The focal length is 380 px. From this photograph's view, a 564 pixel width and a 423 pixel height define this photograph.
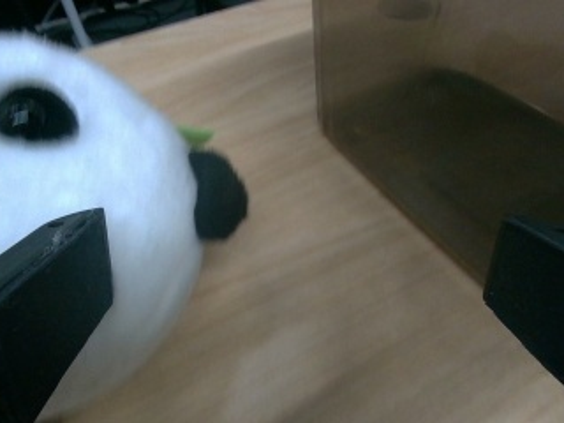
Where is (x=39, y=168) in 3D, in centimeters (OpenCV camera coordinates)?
(-6.0, -1.1, 9.1)

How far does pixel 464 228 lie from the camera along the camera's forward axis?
156 mm

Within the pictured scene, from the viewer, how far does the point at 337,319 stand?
0.156 metres

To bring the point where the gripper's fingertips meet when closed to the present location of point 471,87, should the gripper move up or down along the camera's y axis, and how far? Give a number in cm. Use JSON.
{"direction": "up", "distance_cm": 4.7}

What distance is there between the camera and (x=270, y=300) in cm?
16.1

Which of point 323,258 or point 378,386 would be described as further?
point 323,258

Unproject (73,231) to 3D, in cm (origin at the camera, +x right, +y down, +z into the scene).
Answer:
(-4.0, 0.4, 7.2)

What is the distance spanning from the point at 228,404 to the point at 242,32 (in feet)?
0.921

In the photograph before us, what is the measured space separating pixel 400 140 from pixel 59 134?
0.431 feet

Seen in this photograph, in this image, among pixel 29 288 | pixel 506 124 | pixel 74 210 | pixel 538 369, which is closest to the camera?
pixel 29 288

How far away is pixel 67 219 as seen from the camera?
7.5 cm

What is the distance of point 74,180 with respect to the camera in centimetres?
9.3

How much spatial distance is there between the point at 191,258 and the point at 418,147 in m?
0.103

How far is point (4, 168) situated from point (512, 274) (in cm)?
11.7

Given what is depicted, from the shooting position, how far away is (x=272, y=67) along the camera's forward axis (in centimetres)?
27.6

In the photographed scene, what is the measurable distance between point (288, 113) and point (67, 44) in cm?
166.6

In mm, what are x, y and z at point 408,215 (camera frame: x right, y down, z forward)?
(61, 2, 188)

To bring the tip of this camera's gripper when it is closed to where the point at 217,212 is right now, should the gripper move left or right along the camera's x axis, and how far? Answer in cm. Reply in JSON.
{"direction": "left", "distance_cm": 2.5}

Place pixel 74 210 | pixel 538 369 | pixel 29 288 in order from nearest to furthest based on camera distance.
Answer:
pixel 29 288 < pixel 74 210 < pixel 538 369

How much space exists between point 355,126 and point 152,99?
5.61 inches

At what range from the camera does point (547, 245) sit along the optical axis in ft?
0.247

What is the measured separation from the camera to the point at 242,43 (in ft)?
0.988

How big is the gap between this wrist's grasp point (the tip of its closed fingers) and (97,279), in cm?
5.6

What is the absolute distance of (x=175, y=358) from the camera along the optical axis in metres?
0.146

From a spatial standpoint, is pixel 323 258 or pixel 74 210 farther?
pixel 323 258

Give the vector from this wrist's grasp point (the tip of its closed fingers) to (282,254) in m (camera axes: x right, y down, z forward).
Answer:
(-0.004, 0.013, 0.062)
